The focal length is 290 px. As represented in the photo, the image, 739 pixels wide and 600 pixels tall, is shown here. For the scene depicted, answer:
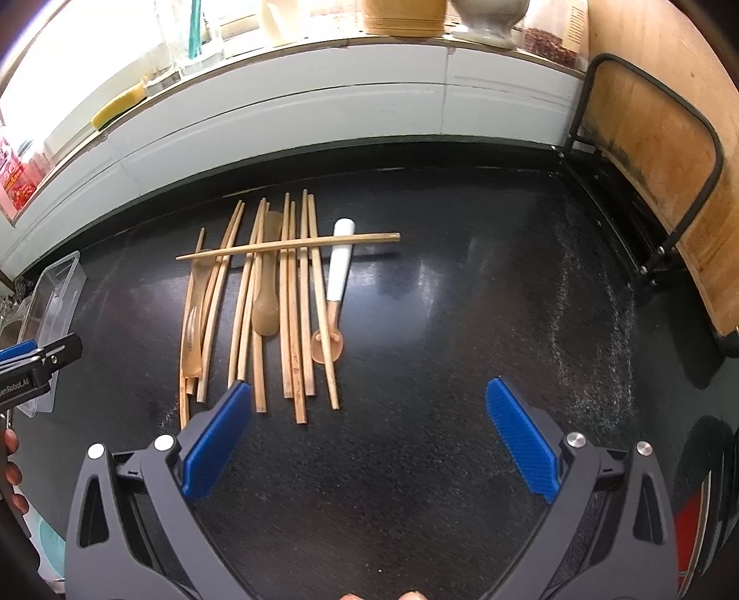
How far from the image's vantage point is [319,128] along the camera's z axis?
0.971ft

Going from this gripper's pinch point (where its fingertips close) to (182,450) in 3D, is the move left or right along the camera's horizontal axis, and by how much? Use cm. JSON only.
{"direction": "left", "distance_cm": 5.7}

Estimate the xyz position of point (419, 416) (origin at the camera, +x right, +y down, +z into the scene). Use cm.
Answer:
(3.5, 8.1, 19.8)

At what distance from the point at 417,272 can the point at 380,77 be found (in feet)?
0.752

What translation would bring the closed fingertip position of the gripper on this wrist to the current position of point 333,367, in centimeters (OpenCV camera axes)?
(-3.1, 1.2, 9.0)

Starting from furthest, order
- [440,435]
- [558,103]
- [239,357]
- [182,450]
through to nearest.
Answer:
[558,103]
[239,357]
[440,435]
[182,450]

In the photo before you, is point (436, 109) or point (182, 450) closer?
point (182, 450)

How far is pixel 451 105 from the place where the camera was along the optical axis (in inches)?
11.02

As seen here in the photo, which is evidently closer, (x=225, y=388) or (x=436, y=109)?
(x=225, y=388)

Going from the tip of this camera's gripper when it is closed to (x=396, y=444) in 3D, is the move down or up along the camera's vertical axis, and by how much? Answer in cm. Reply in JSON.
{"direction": "down", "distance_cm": 6.3}

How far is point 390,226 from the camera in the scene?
0.292 meters

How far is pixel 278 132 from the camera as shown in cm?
29.1

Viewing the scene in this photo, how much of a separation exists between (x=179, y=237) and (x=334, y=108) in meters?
0.257

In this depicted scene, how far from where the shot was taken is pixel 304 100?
26.0 cm

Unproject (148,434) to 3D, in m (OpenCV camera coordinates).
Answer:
(-0.211, 0.121, 0.187)

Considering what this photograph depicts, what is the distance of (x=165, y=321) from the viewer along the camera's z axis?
24.6 centimetres

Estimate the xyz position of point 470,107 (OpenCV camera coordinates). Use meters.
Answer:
(0.125, -0.252, 0.282)

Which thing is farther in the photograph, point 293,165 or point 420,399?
point 293,165

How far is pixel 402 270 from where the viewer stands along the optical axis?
0.864 feet

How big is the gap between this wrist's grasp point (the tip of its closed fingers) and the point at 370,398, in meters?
0.084

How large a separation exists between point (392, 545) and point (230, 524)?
12.5 centimetres

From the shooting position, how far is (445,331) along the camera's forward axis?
0.758ft

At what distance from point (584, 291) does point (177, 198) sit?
53.5 centimetres

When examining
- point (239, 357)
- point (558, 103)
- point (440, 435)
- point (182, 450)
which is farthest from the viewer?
point (558, 103)

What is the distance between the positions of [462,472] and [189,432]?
18.0cm

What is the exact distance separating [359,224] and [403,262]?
7.0 centimetres

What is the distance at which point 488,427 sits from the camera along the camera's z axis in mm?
189
